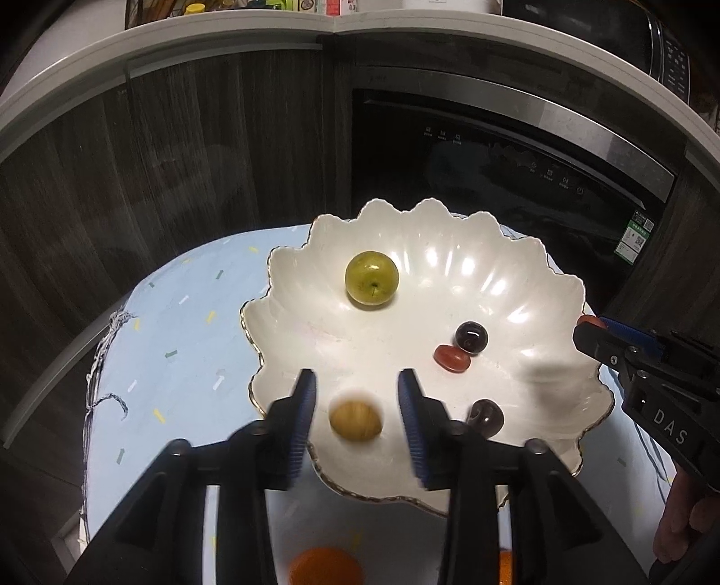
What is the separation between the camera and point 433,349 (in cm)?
22.8

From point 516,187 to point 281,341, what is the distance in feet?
1.38

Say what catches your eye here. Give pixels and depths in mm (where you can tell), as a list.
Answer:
- small red fruit [451,357]: 206 mm
- white scalloped bowl [450,279]: 276 mm
- dark grape [470,336]: 211 mm
- orange fruit [325,568]
- pale blue cloth [180,342]: 229 mm
- blurred tan fruit [357,420]

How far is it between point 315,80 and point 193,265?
0.41 meters

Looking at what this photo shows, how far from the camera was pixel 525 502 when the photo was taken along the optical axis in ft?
0.15

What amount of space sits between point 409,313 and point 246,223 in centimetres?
38.0

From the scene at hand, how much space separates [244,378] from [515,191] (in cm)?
46.0

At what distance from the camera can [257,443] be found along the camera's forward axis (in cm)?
6.7

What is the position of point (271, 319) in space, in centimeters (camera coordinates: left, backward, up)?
(6.1, -19.2, -1.0)

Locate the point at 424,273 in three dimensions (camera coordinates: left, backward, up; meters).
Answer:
(-0.071, -0.280, 0.034)

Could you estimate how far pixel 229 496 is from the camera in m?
0.05

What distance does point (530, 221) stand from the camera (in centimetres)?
38.3

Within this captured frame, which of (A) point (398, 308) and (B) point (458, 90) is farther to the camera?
(B) point (458, 90)

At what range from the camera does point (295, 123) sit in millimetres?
432

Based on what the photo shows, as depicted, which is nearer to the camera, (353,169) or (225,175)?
(225,175)

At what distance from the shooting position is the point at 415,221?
0.916 feet

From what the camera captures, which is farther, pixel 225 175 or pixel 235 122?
pixel 225 175

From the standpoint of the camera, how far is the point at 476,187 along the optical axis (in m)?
0.42
